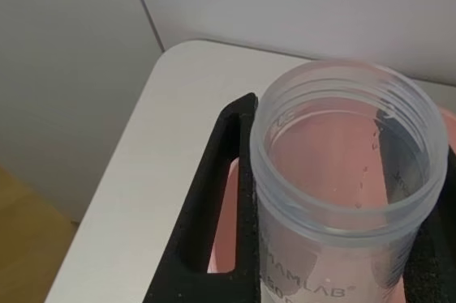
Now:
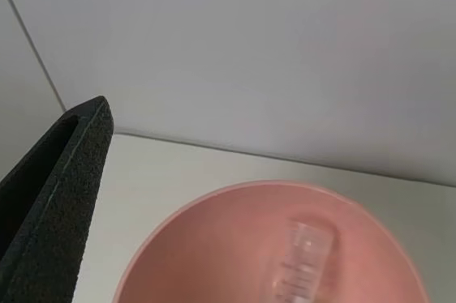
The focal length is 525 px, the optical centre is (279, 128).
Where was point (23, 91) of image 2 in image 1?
out of view
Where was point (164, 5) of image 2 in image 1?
out of view
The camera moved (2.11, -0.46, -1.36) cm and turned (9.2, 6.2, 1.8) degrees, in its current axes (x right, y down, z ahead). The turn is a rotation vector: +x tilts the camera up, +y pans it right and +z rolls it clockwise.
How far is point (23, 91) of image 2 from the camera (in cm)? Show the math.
In image 1: out of view, so can't triangulate
Depth ≈ 37.6 cm
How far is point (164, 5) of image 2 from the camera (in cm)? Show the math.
In image 1: out of view, so can't triangulate
Depth ≈ 28.9 cm
